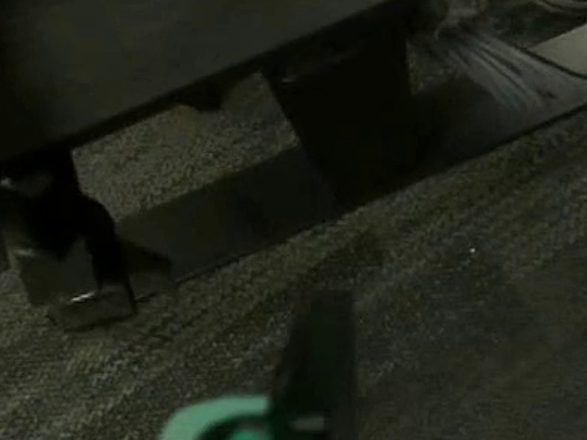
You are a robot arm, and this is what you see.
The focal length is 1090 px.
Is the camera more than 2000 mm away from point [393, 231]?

No

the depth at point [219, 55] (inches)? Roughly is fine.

Around 14 in.

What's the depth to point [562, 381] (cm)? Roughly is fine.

About 116 cm from the camera.

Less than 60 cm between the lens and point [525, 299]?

No

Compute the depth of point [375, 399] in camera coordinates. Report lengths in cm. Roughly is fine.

Maybe 118 cm.

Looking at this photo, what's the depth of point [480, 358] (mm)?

Roughly 1173 mm.

